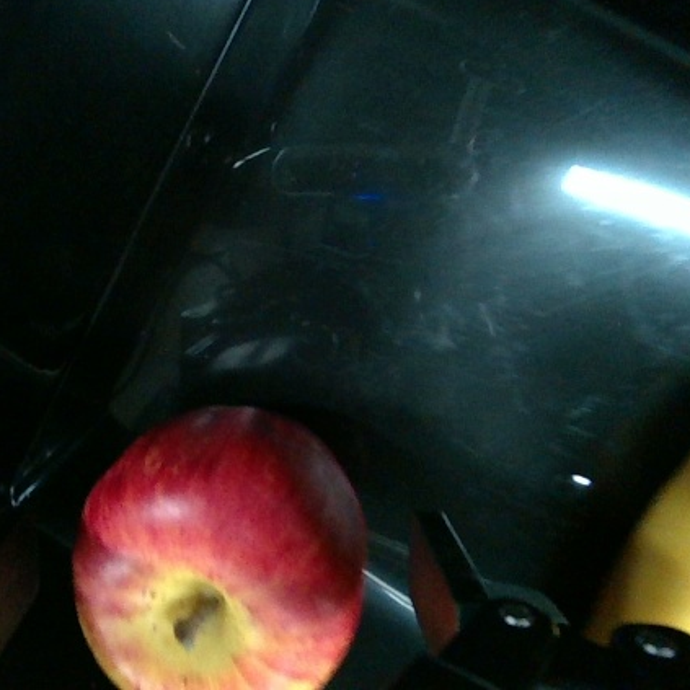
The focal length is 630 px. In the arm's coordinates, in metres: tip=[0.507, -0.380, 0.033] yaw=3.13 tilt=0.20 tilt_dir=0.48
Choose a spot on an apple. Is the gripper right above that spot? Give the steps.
Apple: pixel (221, 547)
Going straight down, the gripper lands at: (223, 544)
Gap right in the image ≈ 0.008 m
Gap up in the image ≈ 0.017 m
Image right, in the arm's axes = (cos(yaw), sin(yaw)) = (cos(3.13), sin(3.13)) = (-1.000, 0.012)
Image up, in the arm's axes = (-sin(yaw), cos(yaw)) = (-0.012, -1.000)
Move = gap right · image right + gap up · image up = 0.008 · (-1.000, 0.012) + 0.017 · (-0.012, -1.000) = (-0.008, -0.017) m
New position = tip + move = (0.507, -0.380) + (-0.008, -0.017) = (0.499, -0.397) m
Length of the move = √((-0.008)² + (-0.017)²) = 0.019 m
Lined up (within 0.02 m)? 0.019 < 0.02, so yes
